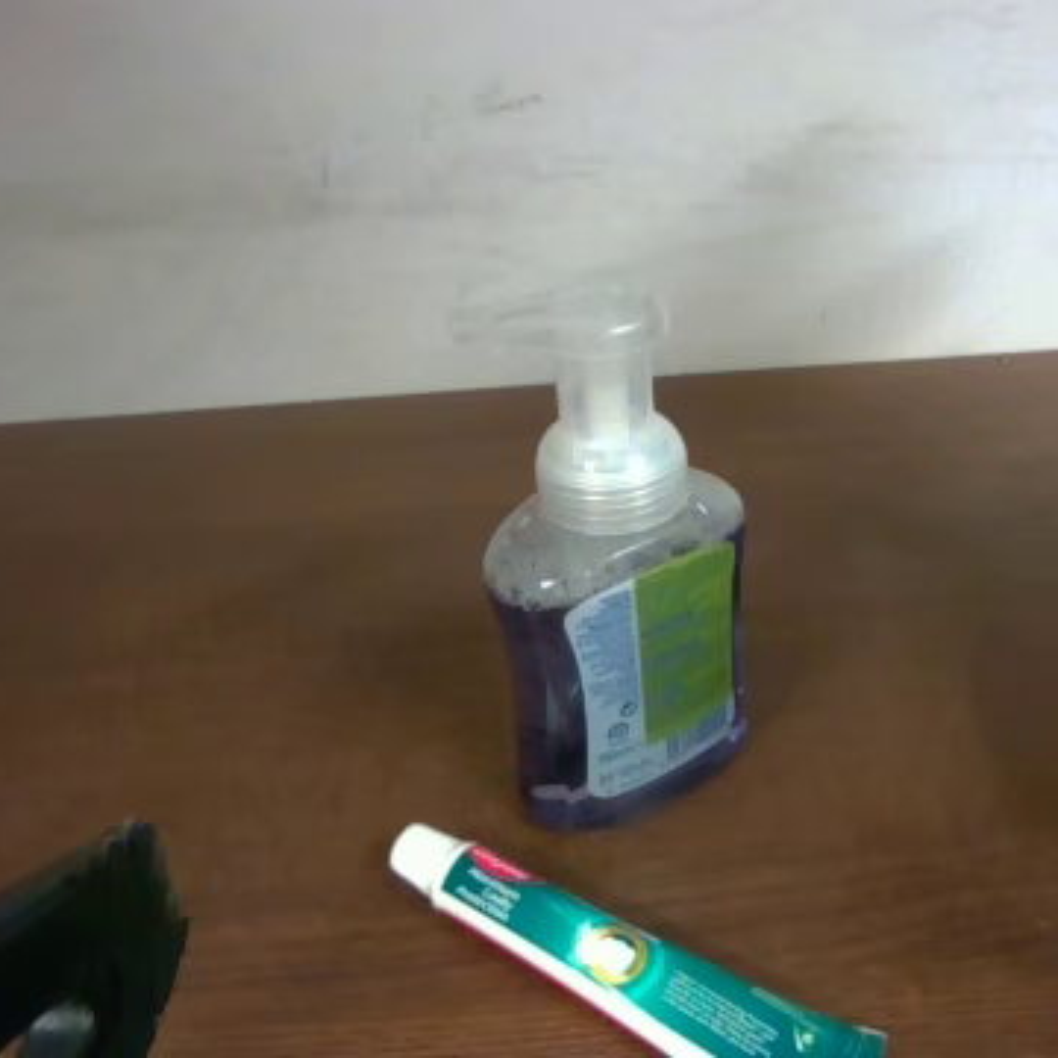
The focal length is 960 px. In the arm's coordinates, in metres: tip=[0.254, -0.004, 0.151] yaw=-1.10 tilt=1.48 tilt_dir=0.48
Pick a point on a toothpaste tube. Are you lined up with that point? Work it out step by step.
Toothpaste tube: pixel (677, 1000)
Spot straight below the gripper: below the image
Offset right in the image ≈ 0.001 m
Offset up in the image ≈ 0.080 m
Image right, in the arm's axes = (cos(yaw), sin(yaw)) = (cos(-1.10), sin(-1.10)) = (0.454, -0.891)
Image up, in the arm's axes = (-sin(yaw), cos(yaw)) = (0.891, 0.454)
Move = offset right · image right + offset up · image up = 0.001 · (0.454, -0.891) + 0.080 · (0.891, 0.454) = (0.072, 0.035) m
Goal = tip + move = (0.254, -0.004) + (0.072, 0.035) = (0.326, 0.031) m
Length of the move = √(0.072² + 0.035²) = 0.080 m
Lined up (within 0.02 m)? 0.080 ≥ 0.02, so no
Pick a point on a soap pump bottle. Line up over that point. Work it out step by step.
Soap pump bottle: pixel (618, 548)
Spot straight below the gripper: below the image
Offset right in the image ≈ -0.009 m
Offset up in the image ≈ 0.152 m
Image right, in the arm's axes = (cos(yaw), sin(yaw)) = (cos(-1.10), sin(-1.10)) = (0.454, -0.891)
Image up, in the arm's axes = (-sin(yaw), cos(yaw)) = (0.891, 0.454)
Move = offset right · image right + offset up · image up = -0.009 · (0.454, -0.891) + 0.152 · (0.891, 0.454) = (0.131, 0.077) m
Goal = tip + move = (0.254, -0.004) + (0.131, 0.077) = (0.385, 0.073) m
Length of the move = √(0.131² + 0.077²) = 0.152 m
Lined up already (within 0.02 m)? 0.152 ≥ 0.02, so no
